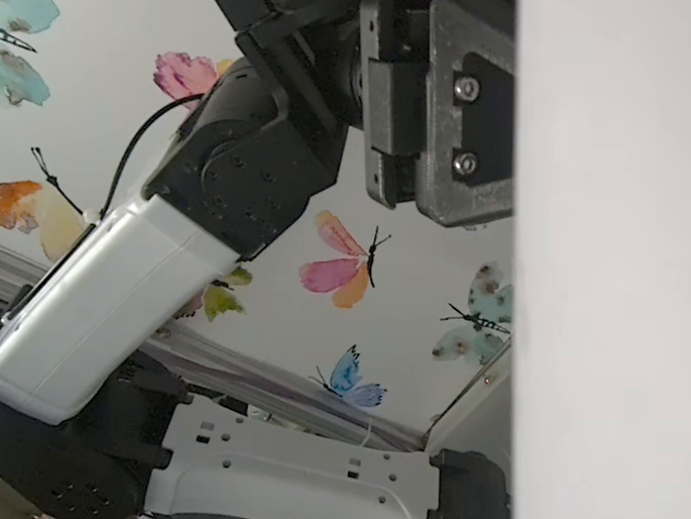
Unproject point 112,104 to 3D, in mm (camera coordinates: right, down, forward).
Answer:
(-209, -137, 718)

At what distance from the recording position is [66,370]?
38.4 centimetres

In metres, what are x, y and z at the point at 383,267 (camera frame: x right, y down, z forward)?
(0.052, 0.008, 0.786)

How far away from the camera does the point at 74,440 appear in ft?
1.417

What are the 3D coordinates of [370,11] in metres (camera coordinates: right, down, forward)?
(0.009, -0.065, 0.197)

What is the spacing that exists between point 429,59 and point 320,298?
0.638 m

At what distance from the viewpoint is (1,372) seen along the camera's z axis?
393mm

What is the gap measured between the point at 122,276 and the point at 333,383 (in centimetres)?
56.5

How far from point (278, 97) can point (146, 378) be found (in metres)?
0.276

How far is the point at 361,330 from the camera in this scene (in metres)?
0.834

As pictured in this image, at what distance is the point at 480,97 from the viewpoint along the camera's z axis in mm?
175

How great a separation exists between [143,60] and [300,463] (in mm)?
392

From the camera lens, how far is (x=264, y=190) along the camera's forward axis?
0.293 metres

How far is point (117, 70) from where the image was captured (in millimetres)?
700

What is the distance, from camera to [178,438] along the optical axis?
48.3 cm

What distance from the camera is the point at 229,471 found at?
1.575 feet

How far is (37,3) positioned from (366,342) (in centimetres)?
45.2

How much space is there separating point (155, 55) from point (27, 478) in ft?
1.270
